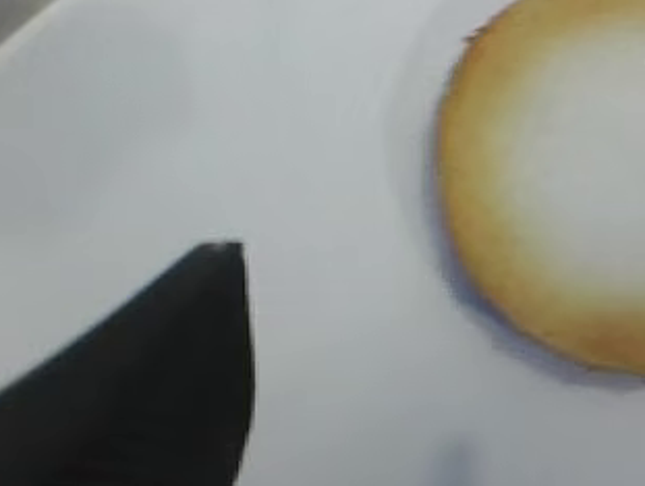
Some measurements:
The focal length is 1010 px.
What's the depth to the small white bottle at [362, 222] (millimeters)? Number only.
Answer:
not found
From where this photo was taken, how far away is point [397, 109] (millimeters)? Number only.
Answer:
246
depth from camera for point [339, 158]
[millimeters] Number only.
Answer:
250
Give the depth of the bun at [633, 165] relative to the camera. [millimeters] Number only.
Answer:
224
